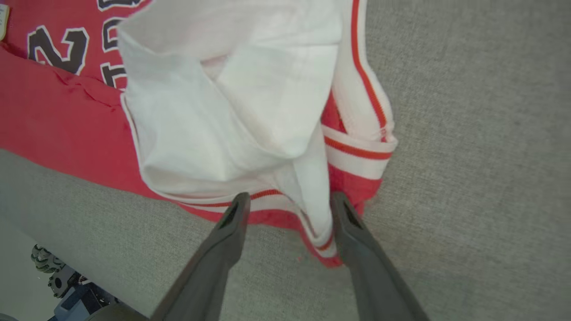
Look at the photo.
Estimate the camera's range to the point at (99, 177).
14.5 centimetres
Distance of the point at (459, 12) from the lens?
10.4 centimetres
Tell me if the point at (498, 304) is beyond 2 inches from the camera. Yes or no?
Yes
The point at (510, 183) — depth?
9.5 centimetres
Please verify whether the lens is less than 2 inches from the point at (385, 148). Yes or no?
No
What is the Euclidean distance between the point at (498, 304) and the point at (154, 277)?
18.7 centimetres
